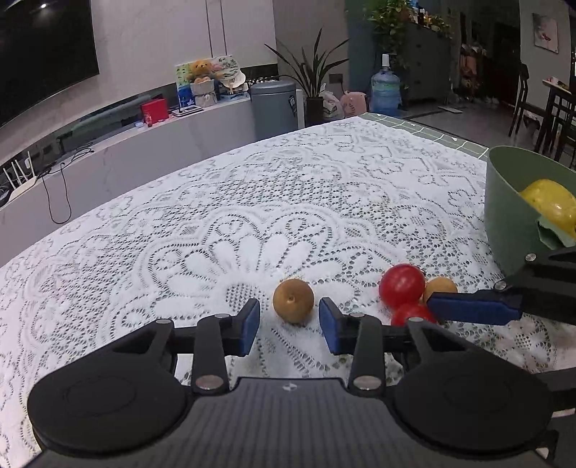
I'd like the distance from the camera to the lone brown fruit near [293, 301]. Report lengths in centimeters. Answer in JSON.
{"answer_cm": 15.9}

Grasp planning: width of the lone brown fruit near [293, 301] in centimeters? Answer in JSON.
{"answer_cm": 2.6}

